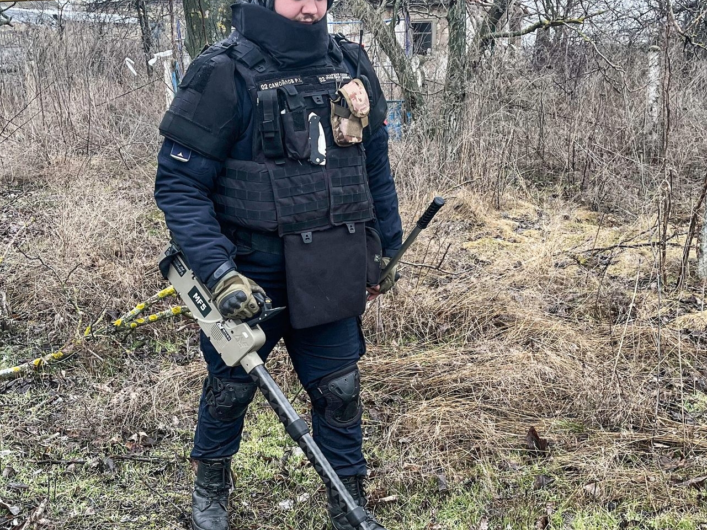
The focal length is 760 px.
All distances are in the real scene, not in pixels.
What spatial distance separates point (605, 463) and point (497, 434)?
1.59 ft

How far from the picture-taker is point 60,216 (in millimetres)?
6110

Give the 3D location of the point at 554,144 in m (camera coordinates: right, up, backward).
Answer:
(2.05, 1.22, -7.67)

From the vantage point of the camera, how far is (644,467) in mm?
3088

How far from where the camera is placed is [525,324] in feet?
14.2

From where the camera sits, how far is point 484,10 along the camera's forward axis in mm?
8098

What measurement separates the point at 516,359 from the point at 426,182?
3060 mm

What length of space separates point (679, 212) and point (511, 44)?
2744mm

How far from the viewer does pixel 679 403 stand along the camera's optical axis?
3.53 metres

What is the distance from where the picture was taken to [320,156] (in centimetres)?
256

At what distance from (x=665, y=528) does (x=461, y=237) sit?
3580mm

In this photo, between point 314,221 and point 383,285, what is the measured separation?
1.60ft

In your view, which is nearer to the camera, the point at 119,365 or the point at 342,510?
the point at 342,510

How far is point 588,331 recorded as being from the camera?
4285 millimetres

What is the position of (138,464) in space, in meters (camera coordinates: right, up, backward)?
(-0.97, -0.90, -3.38)

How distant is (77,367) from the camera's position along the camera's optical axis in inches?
169

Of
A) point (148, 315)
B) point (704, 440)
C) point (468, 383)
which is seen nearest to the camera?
point (704, 440)

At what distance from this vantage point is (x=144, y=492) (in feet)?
10.4

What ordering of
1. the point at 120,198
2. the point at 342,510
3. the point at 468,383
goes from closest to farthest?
the point at 342,510
the point at 468,383
the point at 120,198

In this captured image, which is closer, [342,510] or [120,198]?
[342,510]

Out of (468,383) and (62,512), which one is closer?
(62,512)

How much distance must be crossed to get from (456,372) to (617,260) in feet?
7.38

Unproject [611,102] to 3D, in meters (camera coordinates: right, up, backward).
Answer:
(2.62, 1.64, -7.67)
